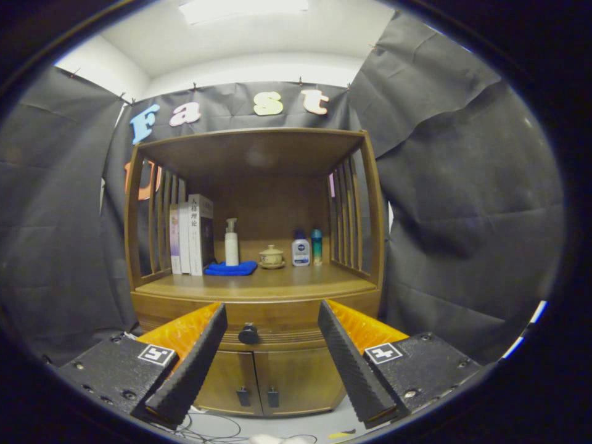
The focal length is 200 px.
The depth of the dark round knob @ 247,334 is 0.286 meters.
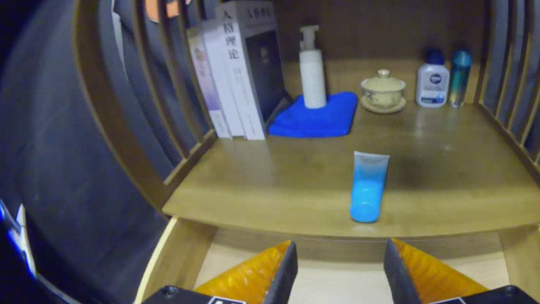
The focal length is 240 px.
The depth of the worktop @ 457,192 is 0.202 meters.
